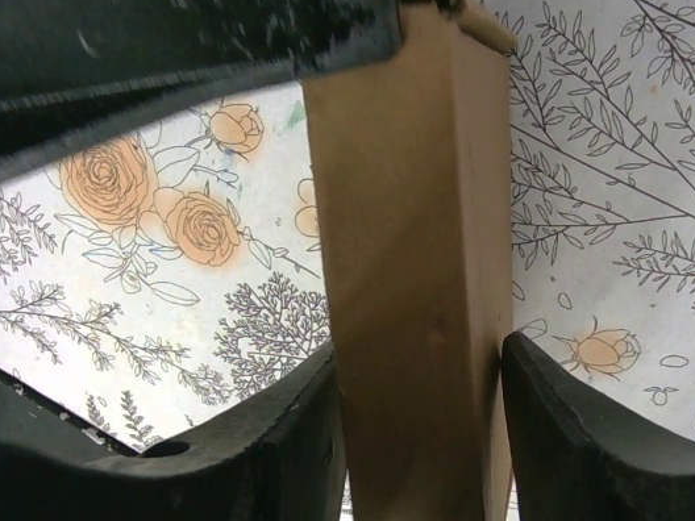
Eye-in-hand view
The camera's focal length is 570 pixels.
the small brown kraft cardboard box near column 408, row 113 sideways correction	left 0.003 m
